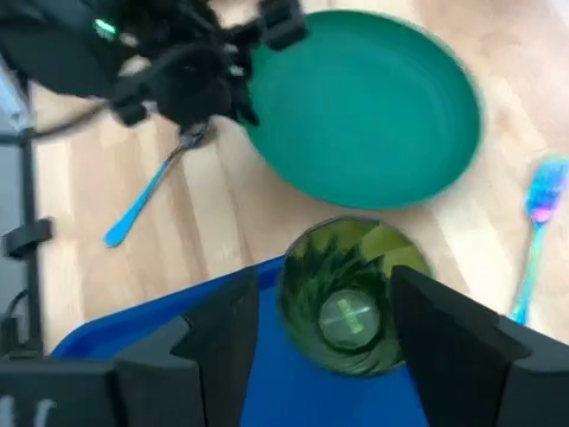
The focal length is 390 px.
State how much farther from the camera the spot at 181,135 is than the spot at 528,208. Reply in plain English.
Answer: The spot at 181,135 is more remote from the camera than the spot at 528,208 by 8.2 cm.
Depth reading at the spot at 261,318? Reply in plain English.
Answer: Seen from the camera, the spot at 261,318 lies at a depth of 37.0 cm.
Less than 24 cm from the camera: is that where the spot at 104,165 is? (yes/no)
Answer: No.
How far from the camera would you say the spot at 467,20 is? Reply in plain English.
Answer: The spot at 467,20 has a depth from the camera of 45.8 cm.
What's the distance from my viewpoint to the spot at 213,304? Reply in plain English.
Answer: Measured from the camera, the spot at 213,304 is 7.9 cm away.
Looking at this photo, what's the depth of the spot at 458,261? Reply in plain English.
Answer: From where the picture was taken, the spot at 458,261 is about 36.2 cm away.
